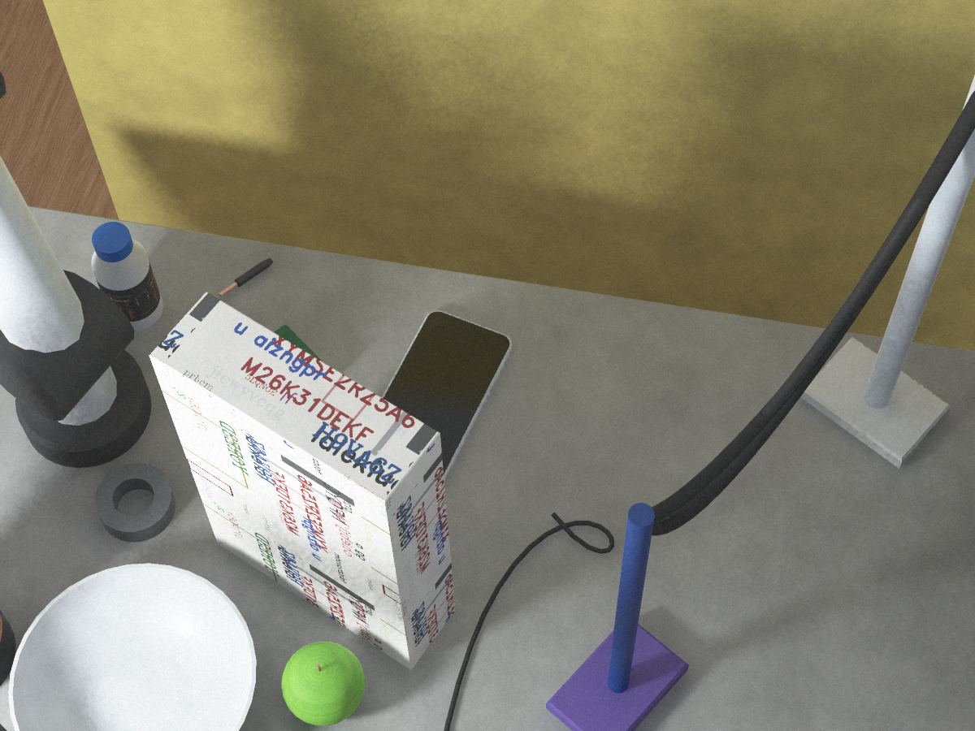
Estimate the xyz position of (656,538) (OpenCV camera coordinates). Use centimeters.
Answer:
(13.1, 13.3, 134.8)

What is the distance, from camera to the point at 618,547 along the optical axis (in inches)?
52.95

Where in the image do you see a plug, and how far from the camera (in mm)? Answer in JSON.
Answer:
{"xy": [248, 275], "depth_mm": 1468}

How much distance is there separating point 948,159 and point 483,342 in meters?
0.468

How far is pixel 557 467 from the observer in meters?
1.380

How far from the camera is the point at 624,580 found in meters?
1.097

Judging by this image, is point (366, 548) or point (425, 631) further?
point (425, 631)

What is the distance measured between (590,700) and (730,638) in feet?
0.394

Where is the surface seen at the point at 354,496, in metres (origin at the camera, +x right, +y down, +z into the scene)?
(-0.082, 0.081, 1.073)

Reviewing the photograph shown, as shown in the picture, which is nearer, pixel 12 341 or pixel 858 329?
pixel 12 341

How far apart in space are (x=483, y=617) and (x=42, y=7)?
1841mm

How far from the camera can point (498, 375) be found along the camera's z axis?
4.654 feet

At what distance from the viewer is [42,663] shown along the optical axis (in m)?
1.277

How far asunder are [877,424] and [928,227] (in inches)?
9.68

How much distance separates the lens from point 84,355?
1291 mm

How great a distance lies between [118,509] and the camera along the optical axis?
1368 mm

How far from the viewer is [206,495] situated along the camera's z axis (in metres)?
1.269

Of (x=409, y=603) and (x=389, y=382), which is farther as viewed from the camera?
(x=389, y=382)
